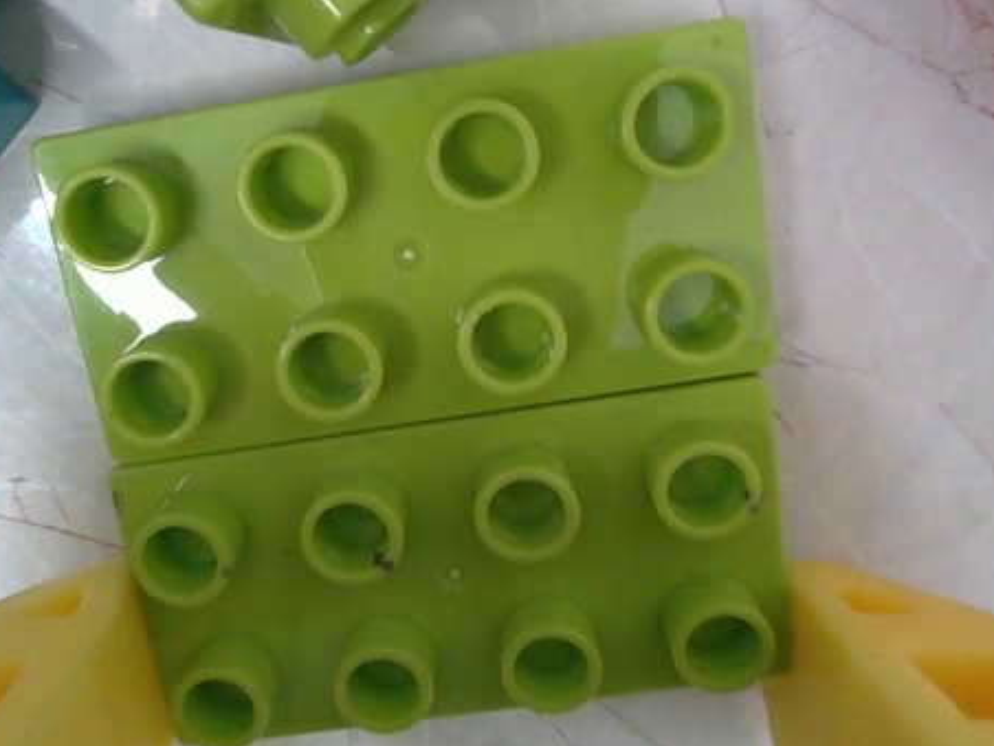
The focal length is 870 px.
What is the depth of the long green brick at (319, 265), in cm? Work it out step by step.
True size ~ 6.3 cm
Edge pixels: (73, 306), (759, 192)
Size in pixels = sqrt((759 - 73)**2 + (306 - 192)**2) = 695 px
Distance = focal length * true size / size in pixels = 870 * 6.3 / 695 = 7.9 cm
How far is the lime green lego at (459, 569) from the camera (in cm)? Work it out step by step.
True size ~ 5.9 cm
Edge pixels: (146, 610), (779, 528)
Size in pixels = sqrt((779 - 146)**2 + (610 - 528)**2) = 638 px
Distance = focal length * true size / size in pixels = 870 * 5.9 / 638 = 8.0 cm
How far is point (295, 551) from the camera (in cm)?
8.3
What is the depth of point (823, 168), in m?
0.084
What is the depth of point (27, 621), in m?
0.076
